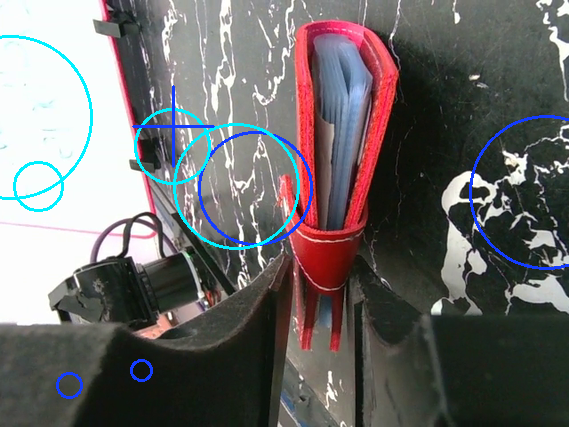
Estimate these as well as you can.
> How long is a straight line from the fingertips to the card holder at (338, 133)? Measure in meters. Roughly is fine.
About 0.05 metres straight-line.
